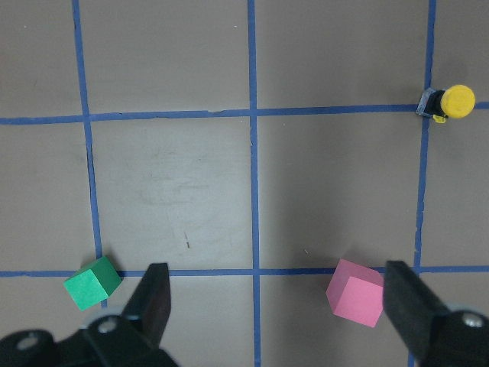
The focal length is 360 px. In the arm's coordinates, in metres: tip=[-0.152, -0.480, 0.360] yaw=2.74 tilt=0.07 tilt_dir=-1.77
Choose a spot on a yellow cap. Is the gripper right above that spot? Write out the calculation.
Yellow cap: at (459, 99)
Going straight down, the gripper lands at: (268, 175)
Gap right in the picture ≈ 0.221 m
Gap up in the picture ≈ 0.097 m
Picture right, in the arm's axes = (cos(yaw), sin(yaw)) = (cos(2.74), sin(2.74)) = (-0.920, 0.391)
Picture up, in the arm's axes = (-sin(yaw), cos(yaw)) = (-0.391, -0.920)
Move = gap right * picture right + gap up * picture up = 0.221 * (-0.920, 0.391) + 0.097 * (-0.391, -0.920) = (-0.241, -0.003) m
New position = tip + move = (-0.152, -0.480) + (-0.241, -0.003) = (-0.393, -0.483) m
Distance to move = sqrt((-0.241)^2 + (-0.003)^2) = 0.241 m
Lined up (within 0.02 m)? 0.241 >= 0.02, so no
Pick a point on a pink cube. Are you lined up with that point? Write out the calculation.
Pink cube: at (354, 292)
Going straight down, the gripper lands at: (268, 175)
Gap right in the picture ≈ 0.112 m
Gap up in the picture ≈ -0.148 m
Picture right, in the arm's axes = (cos(yaw), sin(yaw)) = (cos(2.74), sin(2.74)) = (-0.920, 0.391)
Picture up, in the arm's axes = (-sin(yaw), cos(yaw)) = (-0.391, -0.920)
Move = gap right * picture right + gap up * picture up = 0.112 * (-0.920, 0.391) + (-0.148) * (-0.391, -0.920) = (-0.045, 0.180) m
New position = tip + move = (-0.152, -0.480) + (-0.045, 0.180) = (-0.197, -0.300) m
Distance to move = sqrt((-0.045)^2 + 0.180^2) = 0.186 m
Lined up (within 0.02 m)? 0.186 >= 0.02, so no
